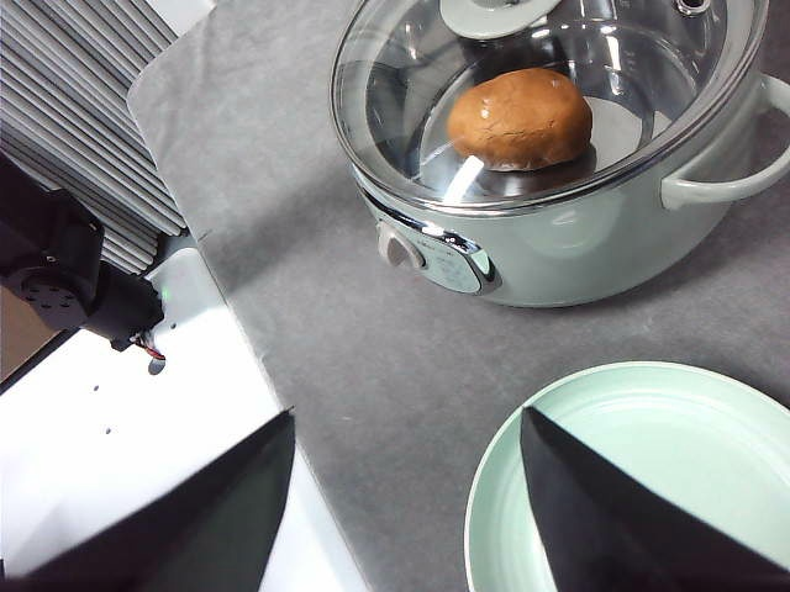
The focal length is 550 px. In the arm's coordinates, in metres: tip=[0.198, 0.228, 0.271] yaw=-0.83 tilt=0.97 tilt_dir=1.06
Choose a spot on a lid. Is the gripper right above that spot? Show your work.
Lid: pixel (643, 51)
Spot straight below the gripper: (579, 547)
Gap right in the picture ~ 0.093 m
Gap up in the picture ~ 0.290 m
Picture right, in the arm's axes = (cos(yaw), sin(yaw)) = (cos(-0.83), sin(-0.83)) = (0.675, -0.738)
Picture up, in the arm's axes = (-sin(yaw), cos(yaw)) = (0.738, 0.675)
Move = gap right * picture right + gap up * picture up = 0.093 * (0.675, -0.738) + 0.290 * (0.738, 0.675) = (0.277, 0.127) m
Goal = tip + move = (0.198, 0.228) + (0.277, 0.127) = (0.475, 0.355) m
Length of the move = sqrt(0.277**2 + 0.127**2) = 0.305 m
Lined up (within 0.02 m)? 0.305 >= 0.02, so no
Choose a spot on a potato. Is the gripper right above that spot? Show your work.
Potato: pixel (519, 117)
Spot straight below the gripper: (579, 547)
Gap right in the picture ~ 0.012 m, ignoring height (the point only appears left of the landing spot because of the viewpoint)
Gap up in the picture ~ 0.230 m
Picture right, in the arm's axes = (cos(yaw), sin(yaw)) = (cos(-0.83), sin(-0.83)) = (0.675, -0.738)
Picture up, in the arm's axes = (-sin(yaw), cos(yaw)) = (0.738, 0.675)
Move = gap right * picture right + gap up * picture up = 0.012 * (0.675, -0.738) + 0.230 * (0.738, 0.675) = (0.178, 0.146) m
Goal = tip + move = (0.198, 0.228) + (0.178, 0.146) = (0.376, 0.374) m
Length of the move = sqrt(0.178**2 + 0.146**2) = 0.230 m
Lined up (within 0.02 m)? 0.230 >= 0.02, so no
